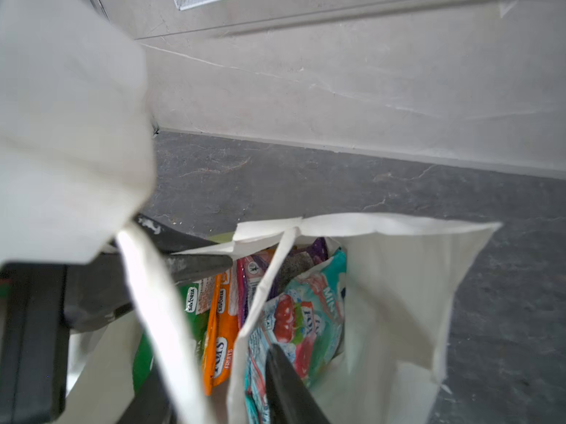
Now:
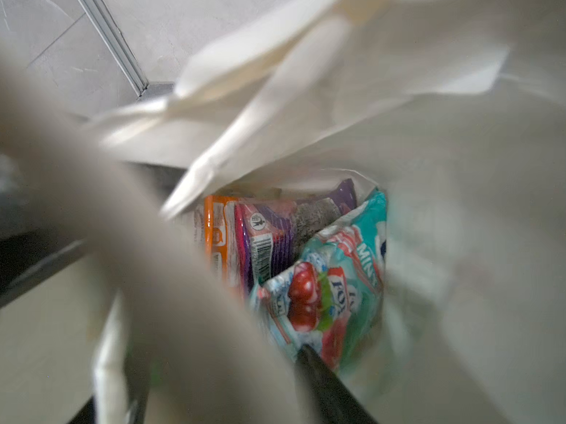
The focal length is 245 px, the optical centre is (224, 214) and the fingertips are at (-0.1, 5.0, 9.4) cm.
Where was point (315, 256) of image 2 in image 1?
[293, 291]
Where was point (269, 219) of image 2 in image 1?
[261, 266]
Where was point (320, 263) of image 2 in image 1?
[296, 296]
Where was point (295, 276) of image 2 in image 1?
[279, 303]
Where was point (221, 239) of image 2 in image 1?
[226, 279]
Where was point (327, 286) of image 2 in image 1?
[300, 313]
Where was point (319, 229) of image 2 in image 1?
[297, 274]
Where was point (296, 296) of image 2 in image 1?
[279, 317]
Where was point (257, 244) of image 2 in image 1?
[252, 284]
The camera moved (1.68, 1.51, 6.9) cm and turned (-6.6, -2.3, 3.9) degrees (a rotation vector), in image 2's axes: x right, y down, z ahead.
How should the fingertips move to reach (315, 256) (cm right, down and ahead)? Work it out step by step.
Same point in image 1: (293, 291)
Lens distortion: small
With the camera's turn undone = (293, 291) rotated by (6.6, 2.3, -3.9) degrees = (306, 257)
Parallax in x = 306 - 315 = -9 px, too small to triangulate
Depth by eye ~ 15.7 cm
Right of the camera = (x - centre x) * depth / focal length = (315 - 224) * 15.7 / 245 = 5.8 cm
Down from the camera = (y - centre y) * depth / focal length = (256 - 214) * 15.7 / 245 = 2.7 cm
From the fingertips = (right, down, depth) - fingertips = (5.8, 2.7, 15.7) - (-0.1, 5.0, 9.4) = (5.9, -2.3, 6.3) cm
Between the fingers? no
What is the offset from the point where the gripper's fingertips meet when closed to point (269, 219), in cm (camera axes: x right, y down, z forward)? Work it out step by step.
Same point in image 1: (261, 266)
Lens distortion: small, but non-square pixels can throw off triangulation
Depth by eye ~ 17.3 cm
Right of the camera = (x - centre x) * depth / focal length = (269 - 224) * 17.3 / 245 = 3.2 cm
Down from the camera = (y - centre y) * depth / focal length = (219 - 214) * 17.3 / 245 = 0.4 cm
From the fingertips = (right, down, depth) - fingertips = (3.2, 0.4, 17.3) - (-0.1, 5.0, 9.4) = (3.3, -4.6, 7.9) cm
Between the fingers? no
